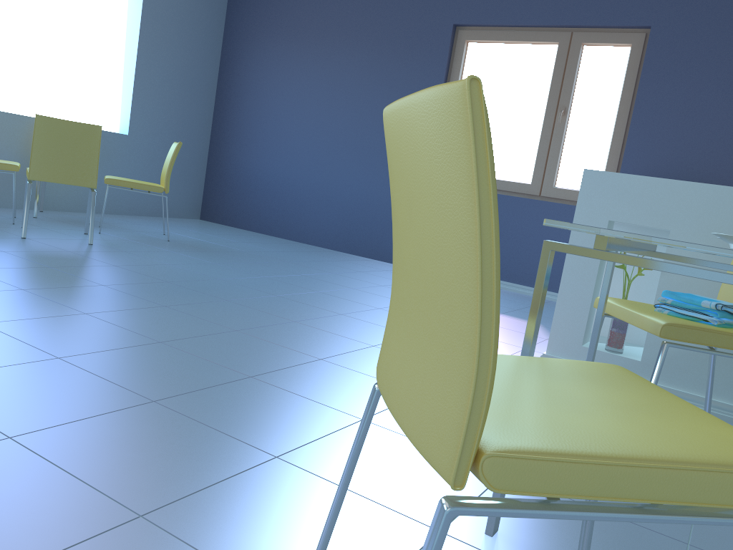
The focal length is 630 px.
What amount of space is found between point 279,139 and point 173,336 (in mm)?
4113

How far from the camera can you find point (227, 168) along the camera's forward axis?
632cm

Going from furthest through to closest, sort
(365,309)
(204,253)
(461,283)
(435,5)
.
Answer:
(435,5) > (204,253) > (365,309) > (461,283)

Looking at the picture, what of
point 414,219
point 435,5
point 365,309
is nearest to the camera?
point 414,219

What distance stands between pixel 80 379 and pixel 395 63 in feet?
14.2

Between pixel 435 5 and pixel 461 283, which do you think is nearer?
pixel 461 283

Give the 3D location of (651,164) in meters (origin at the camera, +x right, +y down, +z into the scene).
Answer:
(1.94, -0.75, 4.33)

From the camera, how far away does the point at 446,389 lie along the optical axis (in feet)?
2.03

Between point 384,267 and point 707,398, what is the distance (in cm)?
317

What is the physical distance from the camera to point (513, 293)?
4.76 meters

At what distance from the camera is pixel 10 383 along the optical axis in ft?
4.96

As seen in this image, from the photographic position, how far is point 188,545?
3.27 ft

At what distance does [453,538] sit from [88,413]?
0.84m

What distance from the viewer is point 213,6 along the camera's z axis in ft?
20.1

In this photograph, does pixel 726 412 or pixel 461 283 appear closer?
pixel 461 283

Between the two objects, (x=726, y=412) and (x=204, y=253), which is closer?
(x=726, y=412)

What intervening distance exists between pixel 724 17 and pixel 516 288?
2.23 metres

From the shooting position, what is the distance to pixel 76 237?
13.0 feet

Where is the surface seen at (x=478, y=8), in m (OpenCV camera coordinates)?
(0.87, -2.06, 4.92)

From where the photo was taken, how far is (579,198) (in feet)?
8.03

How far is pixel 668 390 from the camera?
2.29m

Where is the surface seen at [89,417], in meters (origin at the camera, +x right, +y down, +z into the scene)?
(-0.61, 0.31, 1.40)

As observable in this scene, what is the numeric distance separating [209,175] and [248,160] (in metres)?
0.54
